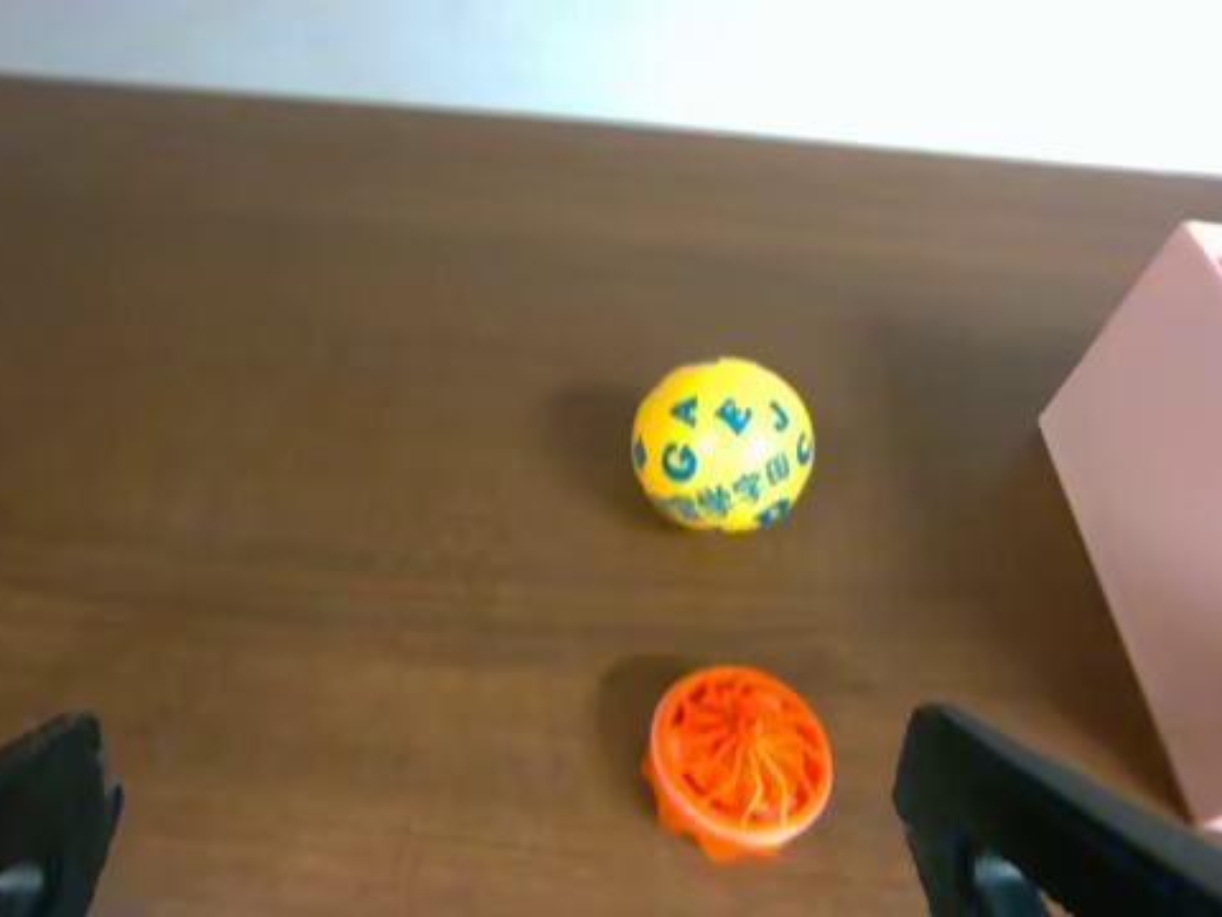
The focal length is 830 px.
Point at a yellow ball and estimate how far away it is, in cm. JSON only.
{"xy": [724, 444], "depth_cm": 27.8}
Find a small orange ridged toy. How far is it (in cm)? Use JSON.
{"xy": [742, 762], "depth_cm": 23.8}
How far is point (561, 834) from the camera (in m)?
0.24
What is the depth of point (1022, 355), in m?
0.41
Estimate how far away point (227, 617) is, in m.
0.29
